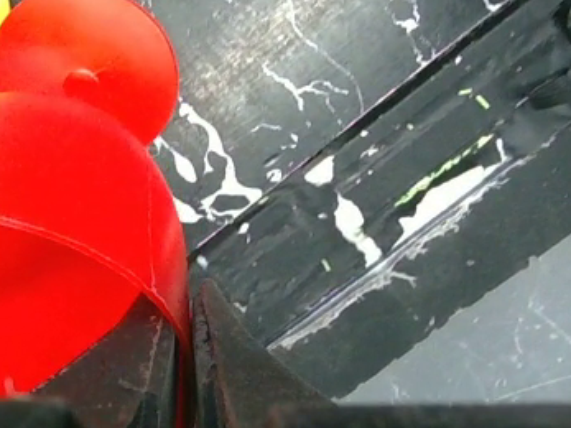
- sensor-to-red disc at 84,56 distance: 24.6 cm
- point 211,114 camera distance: 28.9 cm
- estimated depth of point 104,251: 10.0 cm
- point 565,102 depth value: 32.9 cm
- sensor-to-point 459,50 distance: 30.9 cm
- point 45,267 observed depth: 15.6 cm
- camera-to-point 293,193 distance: 31.5 cm
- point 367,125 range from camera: 31.2 cm
